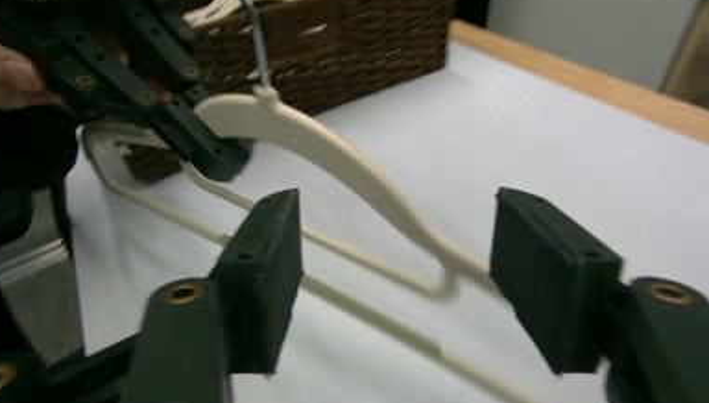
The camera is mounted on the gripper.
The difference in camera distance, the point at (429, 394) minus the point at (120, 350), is 0.159 metres.
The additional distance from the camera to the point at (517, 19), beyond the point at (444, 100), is 1.078 metres.
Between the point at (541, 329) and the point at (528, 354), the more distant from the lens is the point at (528, 354).
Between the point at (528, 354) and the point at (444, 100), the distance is 0.290 metres.
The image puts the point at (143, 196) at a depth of 0.360 metres.
